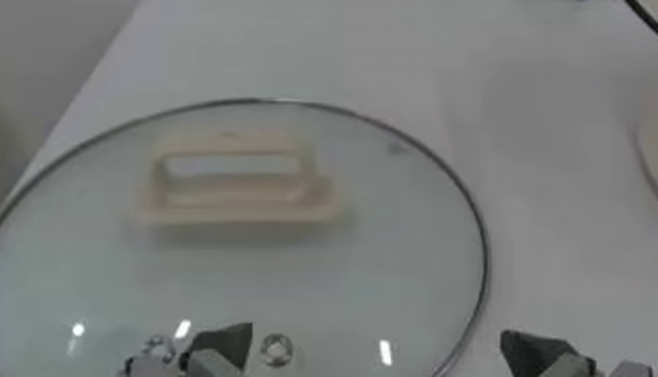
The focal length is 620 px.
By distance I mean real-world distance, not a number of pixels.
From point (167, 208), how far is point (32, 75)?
46.9 cm

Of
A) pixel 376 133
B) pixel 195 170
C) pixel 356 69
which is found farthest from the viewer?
pixel 356 69

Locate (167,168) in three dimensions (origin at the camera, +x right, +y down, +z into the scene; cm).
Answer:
(-8.4, -1.0, 32.4)

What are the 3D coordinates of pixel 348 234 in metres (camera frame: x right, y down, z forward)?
(0.011, 0.026, 0.354)

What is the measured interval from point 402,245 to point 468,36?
0.290 metres

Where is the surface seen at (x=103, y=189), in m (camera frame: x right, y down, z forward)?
(-0.139, 0.001, 0.382)

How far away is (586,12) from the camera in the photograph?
24.12 inches

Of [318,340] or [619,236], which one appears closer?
[318,340]

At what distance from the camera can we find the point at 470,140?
437 mm

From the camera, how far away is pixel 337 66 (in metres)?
0.518

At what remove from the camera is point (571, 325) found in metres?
0.311

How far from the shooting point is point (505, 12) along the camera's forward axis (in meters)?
0.607

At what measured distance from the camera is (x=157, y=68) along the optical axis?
512 millimetres

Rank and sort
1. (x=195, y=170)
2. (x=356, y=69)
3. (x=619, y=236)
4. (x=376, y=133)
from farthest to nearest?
(x=356, y=69), (x=376, y=133), (x=619, y=236), (x=195, y=170)

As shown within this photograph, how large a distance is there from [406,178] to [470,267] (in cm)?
8.2

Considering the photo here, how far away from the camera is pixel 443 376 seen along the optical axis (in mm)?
285

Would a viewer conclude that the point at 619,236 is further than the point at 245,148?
Yes

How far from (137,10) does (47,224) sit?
313mm

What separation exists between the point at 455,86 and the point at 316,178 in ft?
0.687

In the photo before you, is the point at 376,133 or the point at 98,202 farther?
the point at 376,133

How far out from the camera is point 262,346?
0.276 m

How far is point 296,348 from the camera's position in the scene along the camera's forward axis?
295mm

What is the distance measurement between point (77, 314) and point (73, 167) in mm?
127
